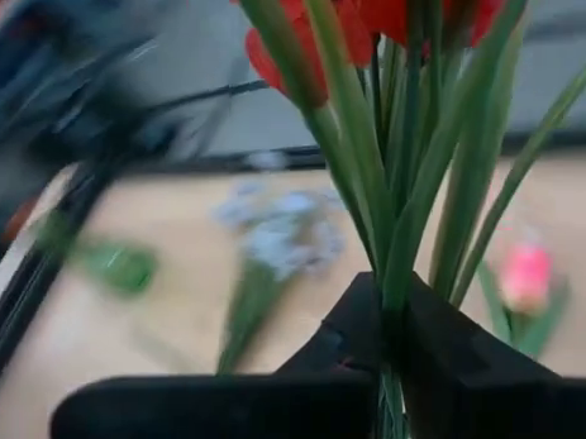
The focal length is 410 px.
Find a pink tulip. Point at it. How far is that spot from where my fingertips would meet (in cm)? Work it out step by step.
Where the fingertips would meet: pixel (391, 287), depth ≈ 10.9 cm
Pink tulip: pixel (525, 267), depth ≈ 27.3 cm
Ahead = object depth − fingertip depth = 27.3 − 10.9 = 16.4 cm
Right of the fingertips ≈ 10.6 cm
Down from the fingertips ≈ 1.5 cm
Distance = √(ahead² + right² + down²) = √(16.4² + 10.6² + 1.5²) = 19.6 cm
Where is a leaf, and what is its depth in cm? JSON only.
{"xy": [500, 316], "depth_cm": 29.4}
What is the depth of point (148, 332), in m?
0.450
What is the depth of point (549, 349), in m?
0.278
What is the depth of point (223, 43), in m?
2.584
